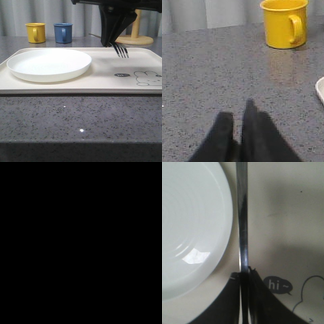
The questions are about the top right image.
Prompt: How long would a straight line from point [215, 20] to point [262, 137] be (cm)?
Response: About 67.8 centimeters apart.

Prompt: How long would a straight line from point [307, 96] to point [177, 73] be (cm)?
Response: About 20.4 centimeters apart.

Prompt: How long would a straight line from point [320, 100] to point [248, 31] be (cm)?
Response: About 28.7 centimeters apart.

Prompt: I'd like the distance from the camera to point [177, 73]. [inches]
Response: Approximately 23.3 inches.

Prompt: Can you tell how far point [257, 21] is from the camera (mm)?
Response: I'd say 783 millimeters.

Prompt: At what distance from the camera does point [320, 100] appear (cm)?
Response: That's 48.2 centimeters.

